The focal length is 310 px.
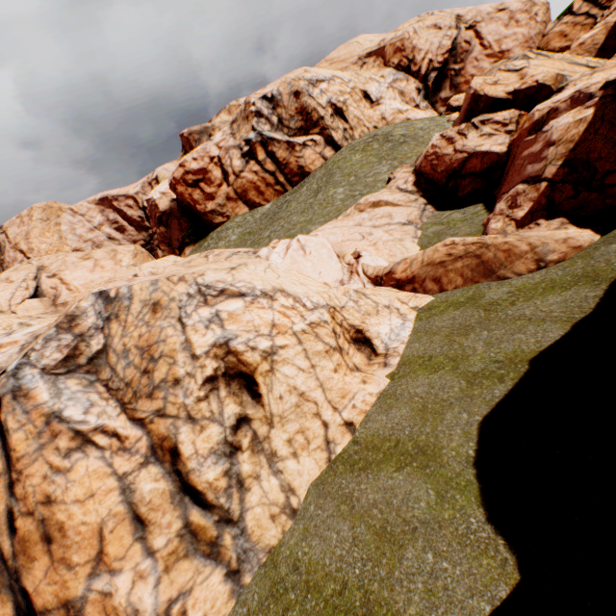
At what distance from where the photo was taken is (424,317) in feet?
37.8

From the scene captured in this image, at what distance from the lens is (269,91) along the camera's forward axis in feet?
148

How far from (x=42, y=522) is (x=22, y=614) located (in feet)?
6.87

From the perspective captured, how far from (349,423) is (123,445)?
18.6 ft

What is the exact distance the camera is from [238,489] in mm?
7266

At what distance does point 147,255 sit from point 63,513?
39917mm

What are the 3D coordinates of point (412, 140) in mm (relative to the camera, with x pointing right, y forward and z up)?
(12270, 36188, 19733)

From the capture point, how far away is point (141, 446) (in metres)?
7.00

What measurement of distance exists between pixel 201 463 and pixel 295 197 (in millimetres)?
36431

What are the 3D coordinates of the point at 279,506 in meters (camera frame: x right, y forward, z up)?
(-0.69, 7.52, -4.85)

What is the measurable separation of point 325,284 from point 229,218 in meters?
39.4

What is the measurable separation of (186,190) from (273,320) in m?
46.9

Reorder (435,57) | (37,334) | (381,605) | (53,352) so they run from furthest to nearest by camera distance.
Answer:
(435,57) → (37,334) → (53,352) → (381,605)

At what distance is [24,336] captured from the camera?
10.5 m

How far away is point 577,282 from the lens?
8617mm

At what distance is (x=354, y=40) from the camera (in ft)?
202

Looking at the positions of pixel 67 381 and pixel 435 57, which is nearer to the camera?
pixel 67 381

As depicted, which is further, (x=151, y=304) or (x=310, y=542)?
(x=151, y=304)

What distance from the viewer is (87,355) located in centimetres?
861

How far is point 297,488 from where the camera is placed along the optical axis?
7762mm

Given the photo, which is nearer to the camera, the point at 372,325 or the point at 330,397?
the point at 330,397

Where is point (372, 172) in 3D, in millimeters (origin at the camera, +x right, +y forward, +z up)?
(6562, 31578, 13865)

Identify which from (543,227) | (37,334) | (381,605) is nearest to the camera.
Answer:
(381,605)
